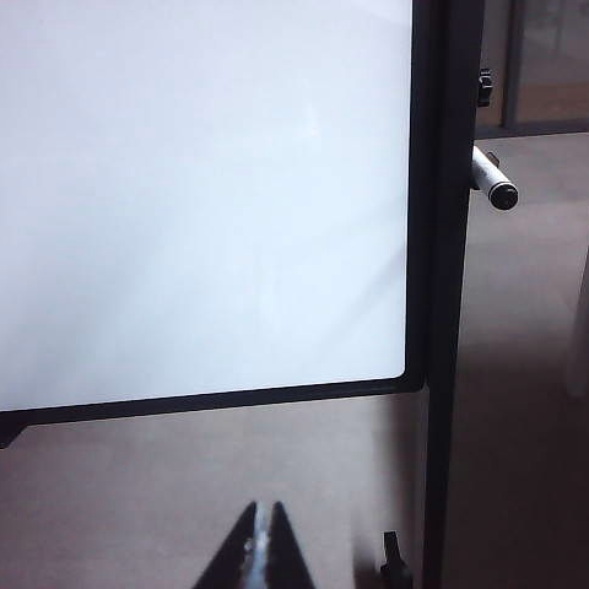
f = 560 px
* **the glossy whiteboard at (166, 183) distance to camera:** 364 mm
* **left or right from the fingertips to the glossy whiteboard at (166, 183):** left
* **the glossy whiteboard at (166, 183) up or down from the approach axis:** down
